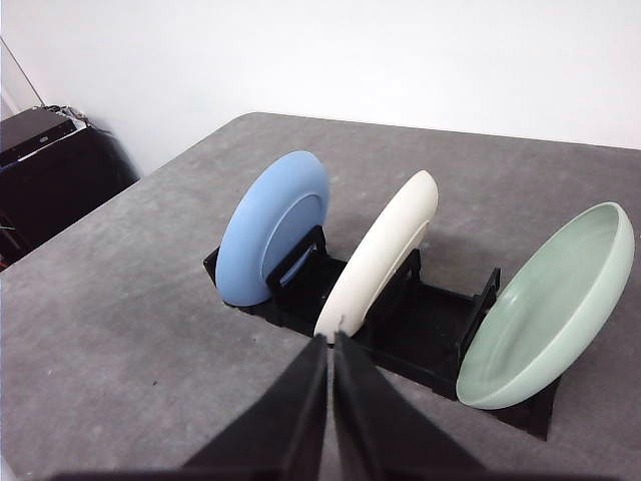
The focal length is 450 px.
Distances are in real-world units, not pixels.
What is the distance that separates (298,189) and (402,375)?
219 millimetres

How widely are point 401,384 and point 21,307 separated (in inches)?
23.85

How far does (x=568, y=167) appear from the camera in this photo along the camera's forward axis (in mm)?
658

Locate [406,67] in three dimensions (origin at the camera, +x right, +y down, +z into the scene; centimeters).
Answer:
(13.6, -30.3, 80.1)

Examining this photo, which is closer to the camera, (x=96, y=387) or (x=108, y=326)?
(x=96, y=387)

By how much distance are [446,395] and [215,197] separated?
560mm

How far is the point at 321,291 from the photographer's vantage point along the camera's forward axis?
22.39 inches

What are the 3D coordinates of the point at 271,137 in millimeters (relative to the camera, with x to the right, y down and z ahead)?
(-124, -219, 978)

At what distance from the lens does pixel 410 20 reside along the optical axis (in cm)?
74.5

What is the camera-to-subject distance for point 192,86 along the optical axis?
1.212m

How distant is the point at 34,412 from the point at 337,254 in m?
0.415

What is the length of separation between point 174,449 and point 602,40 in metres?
0.711

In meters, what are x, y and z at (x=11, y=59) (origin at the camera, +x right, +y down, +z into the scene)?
(-1.306, -0.739, 1.857)

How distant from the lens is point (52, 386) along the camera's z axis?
1.838 ft

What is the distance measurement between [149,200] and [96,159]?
0.980 metres

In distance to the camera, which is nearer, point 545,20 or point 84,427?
point 84,427

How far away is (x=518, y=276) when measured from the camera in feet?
1.490

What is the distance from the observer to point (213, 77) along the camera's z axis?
1.137m

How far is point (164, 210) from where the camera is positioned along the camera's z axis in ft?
2.756

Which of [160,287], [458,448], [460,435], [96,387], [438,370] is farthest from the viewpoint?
[160,287]

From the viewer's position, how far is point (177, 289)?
2.146 ft

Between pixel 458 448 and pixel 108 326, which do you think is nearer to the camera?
pixel 458 448

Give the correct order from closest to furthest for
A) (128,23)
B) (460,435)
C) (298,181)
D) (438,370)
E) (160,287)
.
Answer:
(460,435) → (438,370) → (298,181) → (160,287) → (128,23)
